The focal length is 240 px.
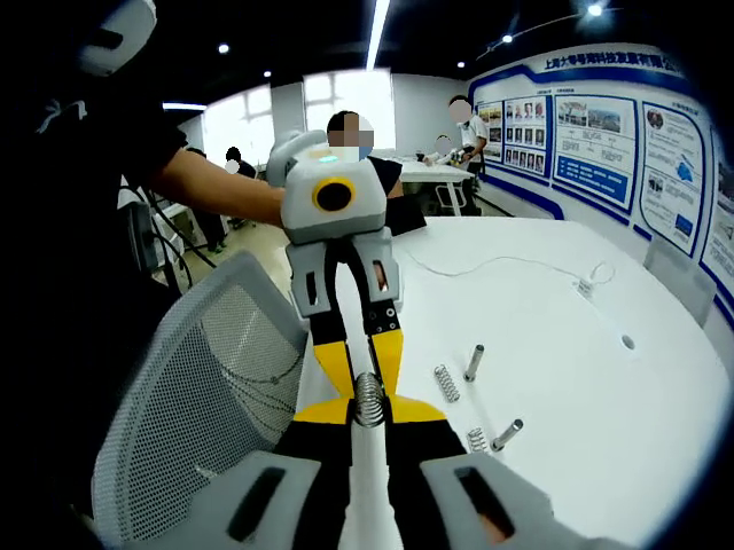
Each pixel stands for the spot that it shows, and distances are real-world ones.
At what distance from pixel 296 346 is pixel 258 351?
0.079 metres

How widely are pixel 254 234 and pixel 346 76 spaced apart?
11.184ft

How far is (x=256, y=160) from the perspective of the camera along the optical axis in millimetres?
3982

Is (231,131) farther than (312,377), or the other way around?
(231,131)

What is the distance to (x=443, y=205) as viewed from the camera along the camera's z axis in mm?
2328

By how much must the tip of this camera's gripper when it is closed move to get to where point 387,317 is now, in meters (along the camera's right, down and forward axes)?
(0.007, -0.039, 0.035)

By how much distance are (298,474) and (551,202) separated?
10.561ft

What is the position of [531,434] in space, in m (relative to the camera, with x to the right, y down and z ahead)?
(0.185, 0.175, 0.192)

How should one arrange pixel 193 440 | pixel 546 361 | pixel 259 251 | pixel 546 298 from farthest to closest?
pixel 259 251
pixel 546 298
pixel 546 361
pixel 193 440

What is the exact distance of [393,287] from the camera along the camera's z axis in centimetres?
16.8

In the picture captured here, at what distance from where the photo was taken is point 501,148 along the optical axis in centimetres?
295.9

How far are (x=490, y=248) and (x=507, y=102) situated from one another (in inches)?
139.90

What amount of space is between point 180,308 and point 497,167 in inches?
167.46

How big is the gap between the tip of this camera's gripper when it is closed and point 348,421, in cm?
4.7

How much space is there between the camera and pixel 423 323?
0.376 m

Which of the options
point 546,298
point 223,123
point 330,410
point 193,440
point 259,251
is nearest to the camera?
point 330,410

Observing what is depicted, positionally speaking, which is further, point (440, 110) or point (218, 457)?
point (440, 110)

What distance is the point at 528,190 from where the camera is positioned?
261.3 centimetres

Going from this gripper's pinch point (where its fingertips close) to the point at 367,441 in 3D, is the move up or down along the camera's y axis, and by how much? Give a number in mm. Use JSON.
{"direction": "down", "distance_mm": 109}

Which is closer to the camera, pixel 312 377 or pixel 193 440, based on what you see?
pixel 193 440

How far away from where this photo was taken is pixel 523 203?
2.793 meters

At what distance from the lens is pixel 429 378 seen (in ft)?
0.942

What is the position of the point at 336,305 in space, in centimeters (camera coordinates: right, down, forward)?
(-2.5, 1.6, 17.1)

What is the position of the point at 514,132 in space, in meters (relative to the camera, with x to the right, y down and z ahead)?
(2.047, -2.162, 2.509)

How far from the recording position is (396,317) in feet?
0.525

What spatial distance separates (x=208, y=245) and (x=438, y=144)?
422.8 cm

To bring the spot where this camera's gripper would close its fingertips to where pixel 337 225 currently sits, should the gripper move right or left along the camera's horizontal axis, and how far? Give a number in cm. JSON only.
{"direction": "left", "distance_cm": 2.8}
